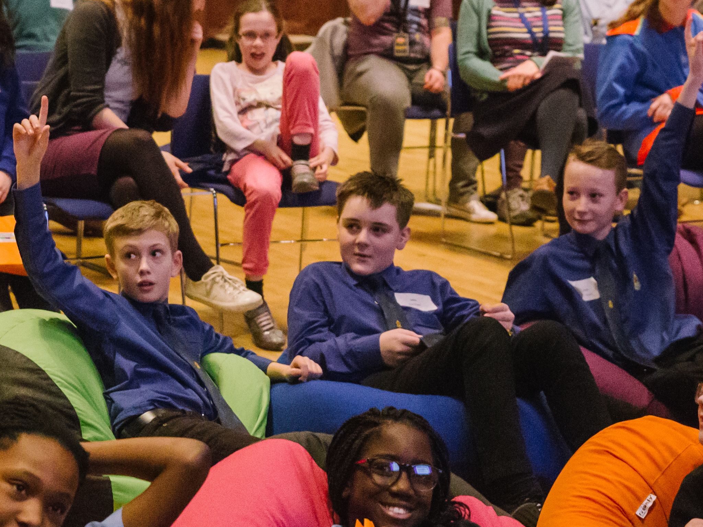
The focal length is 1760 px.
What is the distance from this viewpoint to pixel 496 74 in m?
7.21

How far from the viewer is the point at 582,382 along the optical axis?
400 cm

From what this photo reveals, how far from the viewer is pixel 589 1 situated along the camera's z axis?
801 cm

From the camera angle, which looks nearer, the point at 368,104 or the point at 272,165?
the point at 272,165

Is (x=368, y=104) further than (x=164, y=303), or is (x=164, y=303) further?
(x=368, y=104)

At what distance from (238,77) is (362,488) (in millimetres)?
3126

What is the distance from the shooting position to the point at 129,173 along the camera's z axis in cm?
544

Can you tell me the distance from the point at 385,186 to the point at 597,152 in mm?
592

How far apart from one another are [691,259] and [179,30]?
1.81 meters

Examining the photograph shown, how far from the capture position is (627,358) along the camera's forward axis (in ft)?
14.5

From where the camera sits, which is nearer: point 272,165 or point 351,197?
point 351,197

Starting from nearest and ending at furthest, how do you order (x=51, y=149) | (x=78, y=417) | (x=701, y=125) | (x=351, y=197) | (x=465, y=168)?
(x=78, y=417)
(x=351, y=197)
(x=51, y=149)
(x=701, y=125)
(x=465, y=168)

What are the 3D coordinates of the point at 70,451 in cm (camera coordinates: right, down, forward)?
(-43, 29, 267)

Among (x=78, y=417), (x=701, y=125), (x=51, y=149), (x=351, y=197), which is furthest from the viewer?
(x=701, y=125)

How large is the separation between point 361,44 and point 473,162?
2.47 feet

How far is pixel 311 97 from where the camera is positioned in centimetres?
595

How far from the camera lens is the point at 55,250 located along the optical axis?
392 cm

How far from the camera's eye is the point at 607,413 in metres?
4.04

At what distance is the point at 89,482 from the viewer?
3234 millimetres

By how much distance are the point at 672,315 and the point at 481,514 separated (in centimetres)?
147

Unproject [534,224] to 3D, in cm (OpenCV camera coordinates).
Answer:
(77, -17, 762)

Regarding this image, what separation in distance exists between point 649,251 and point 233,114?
6.10 ft

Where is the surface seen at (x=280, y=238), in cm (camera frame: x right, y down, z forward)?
(-28, -10, 688)
